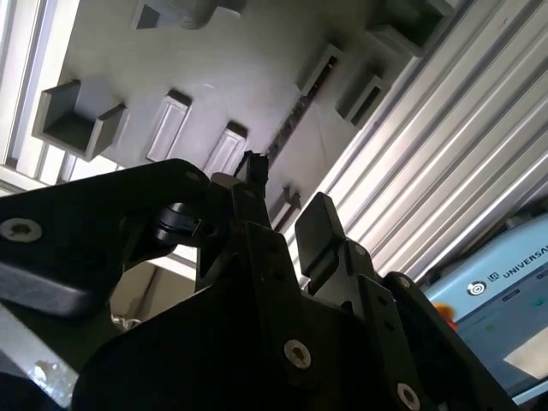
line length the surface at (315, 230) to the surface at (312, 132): 14.1 cm
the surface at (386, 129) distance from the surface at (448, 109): 4.8 cm
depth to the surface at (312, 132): 25.9 cm
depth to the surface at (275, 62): 23.4 cm
